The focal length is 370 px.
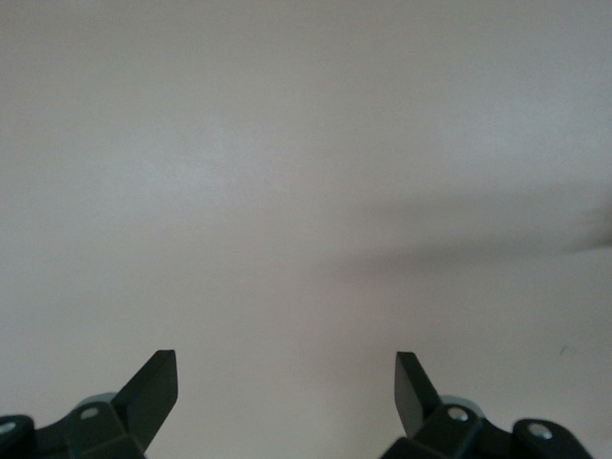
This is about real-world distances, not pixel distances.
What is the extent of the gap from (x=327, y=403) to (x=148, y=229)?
430 millimetres

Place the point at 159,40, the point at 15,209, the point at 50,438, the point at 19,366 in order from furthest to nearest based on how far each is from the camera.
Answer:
the point at 19,366 > the point at 15,209 > the point at 159,40 > the point at 50,438

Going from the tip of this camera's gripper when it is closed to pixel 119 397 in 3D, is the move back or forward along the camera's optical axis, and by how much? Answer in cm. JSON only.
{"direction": "back", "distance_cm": 5.0}

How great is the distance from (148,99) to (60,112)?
5.70 inches

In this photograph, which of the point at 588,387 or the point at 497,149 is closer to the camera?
the point at 497,149

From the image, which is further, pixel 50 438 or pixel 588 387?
pixel 588 387

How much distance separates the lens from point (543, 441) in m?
0.092

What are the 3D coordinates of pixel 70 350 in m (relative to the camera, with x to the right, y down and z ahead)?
(-0.420, 0.206, 0.646)

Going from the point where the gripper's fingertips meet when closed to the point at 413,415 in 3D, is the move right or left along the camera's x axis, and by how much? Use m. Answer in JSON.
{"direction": "right", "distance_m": 0.046}

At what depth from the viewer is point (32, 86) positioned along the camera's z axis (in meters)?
0.584

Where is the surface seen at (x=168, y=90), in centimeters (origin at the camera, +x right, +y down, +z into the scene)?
(-22.2, -22.6, 58.2)

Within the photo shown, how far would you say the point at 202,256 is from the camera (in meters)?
0.620

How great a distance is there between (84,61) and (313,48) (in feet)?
1.180

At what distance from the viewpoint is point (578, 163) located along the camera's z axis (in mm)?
590

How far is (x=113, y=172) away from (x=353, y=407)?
0.573 meters

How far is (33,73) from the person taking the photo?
0.581 metres

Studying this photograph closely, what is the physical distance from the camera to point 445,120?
0.584 m

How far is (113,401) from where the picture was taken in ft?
0.380

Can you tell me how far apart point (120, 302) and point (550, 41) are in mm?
812

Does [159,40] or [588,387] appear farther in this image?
[588,387]

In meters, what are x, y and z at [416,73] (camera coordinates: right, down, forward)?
(0.167, -0.250, 0.574)

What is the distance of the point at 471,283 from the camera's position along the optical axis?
2.032 feet

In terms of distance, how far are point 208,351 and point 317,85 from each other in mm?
480

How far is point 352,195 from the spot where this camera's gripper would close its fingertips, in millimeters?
462

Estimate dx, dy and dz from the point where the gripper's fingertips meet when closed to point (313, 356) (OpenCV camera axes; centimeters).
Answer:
(1.7, 15.0, 47.8)

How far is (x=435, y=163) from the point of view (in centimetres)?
59.4

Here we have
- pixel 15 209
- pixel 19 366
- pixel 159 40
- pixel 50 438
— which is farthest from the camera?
pixel 19 366
